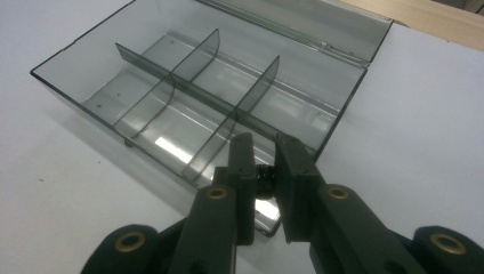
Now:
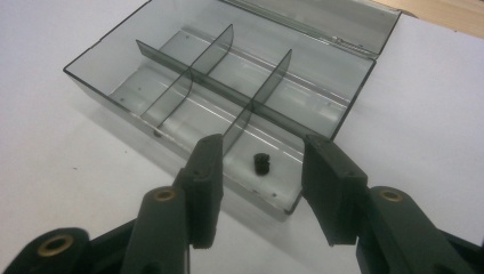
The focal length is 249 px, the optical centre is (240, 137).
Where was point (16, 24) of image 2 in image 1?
out of view
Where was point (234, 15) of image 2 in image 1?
[221, 20]
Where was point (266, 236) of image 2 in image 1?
[248, 258]
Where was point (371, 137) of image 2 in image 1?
[363, 149]
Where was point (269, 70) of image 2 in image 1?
[256, 77]
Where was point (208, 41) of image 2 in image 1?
[193, 46]
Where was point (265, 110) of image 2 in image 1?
[250, 119]
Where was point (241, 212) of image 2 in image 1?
hidden
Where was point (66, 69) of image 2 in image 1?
[34, 71]
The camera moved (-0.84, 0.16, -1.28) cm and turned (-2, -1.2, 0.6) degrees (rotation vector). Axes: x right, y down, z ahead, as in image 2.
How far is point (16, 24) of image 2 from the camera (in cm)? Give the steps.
In image 1: out of view, so can't triangulate
Depth ≈ 26.6 cm
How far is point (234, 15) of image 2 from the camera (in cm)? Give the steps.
In image 1: (221, 20)
Lens distortion: small
With the camera's turn undone = (221, 20) rotated by (2, 1.2, -0.6) degrees = (225, 10)
Disparity in x = 225 − 234 = -9 px, too small to triangulate
Depth ≈ 23.7 cm
